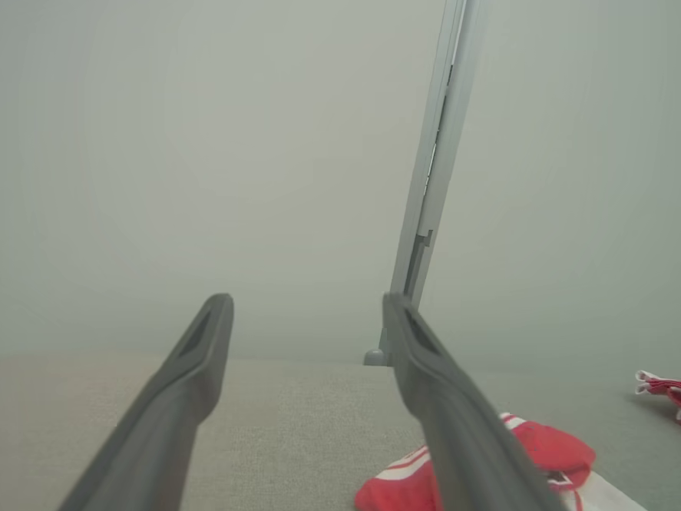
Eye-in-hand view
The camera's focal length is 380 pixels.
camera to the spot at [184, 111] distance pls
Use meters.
~0.60 m
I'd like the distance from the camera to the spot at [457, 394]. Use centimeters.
~7 cm
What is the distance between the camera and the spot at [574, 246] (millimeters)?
~795 mm
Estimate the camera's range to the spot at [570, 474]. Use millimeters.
~225 mm
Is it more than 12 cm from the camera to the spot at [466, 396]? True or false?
false
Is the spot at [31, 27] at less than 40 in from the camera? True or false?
true
